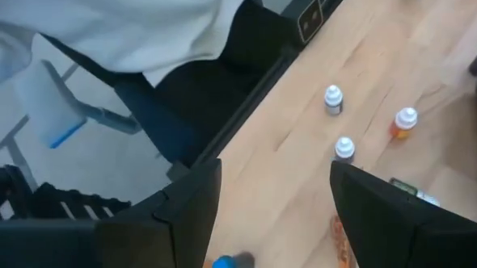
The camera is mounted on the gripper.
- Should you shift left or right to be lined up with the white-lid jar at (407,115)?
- right
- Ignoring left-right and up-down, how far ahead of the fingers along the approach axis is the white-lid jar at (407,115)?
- 12.6 cm
